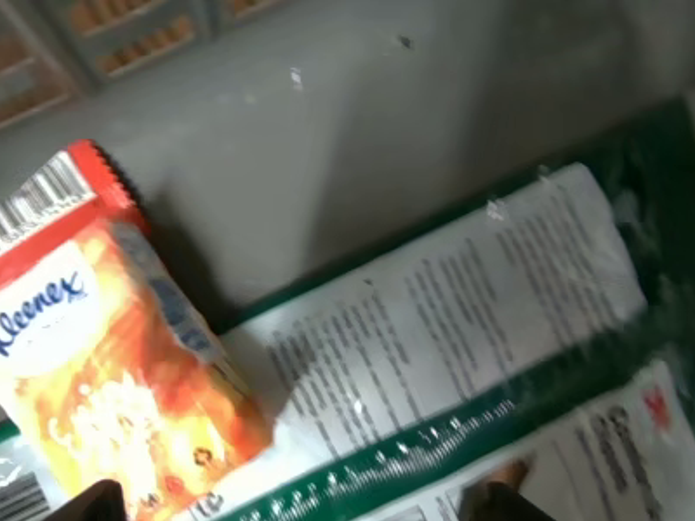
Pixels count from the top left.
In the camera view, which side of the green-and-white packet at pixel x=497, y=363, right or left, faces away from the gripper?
right
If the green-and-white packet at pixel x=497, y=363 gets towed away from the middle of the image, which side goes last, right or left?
left
